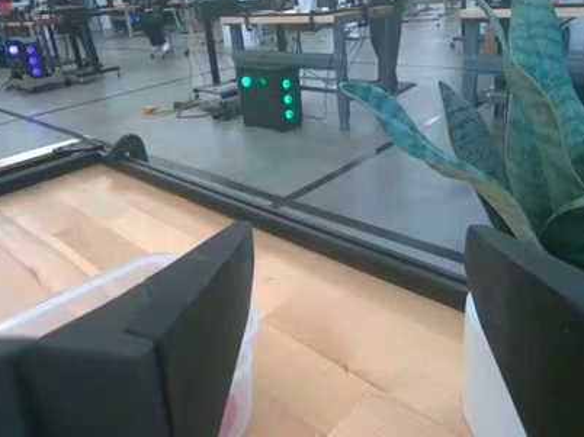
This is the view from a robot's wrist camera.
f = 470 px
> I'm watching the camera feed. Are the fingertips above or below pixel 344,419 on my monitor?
Above
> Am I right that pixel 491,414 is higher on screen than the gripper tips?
No
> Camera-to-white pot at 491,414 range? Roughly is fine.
10 inches
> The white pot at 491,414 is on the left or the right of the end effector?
Right
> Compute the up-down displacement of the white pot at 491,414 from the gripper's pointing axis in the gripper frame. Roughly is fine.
6 inches down
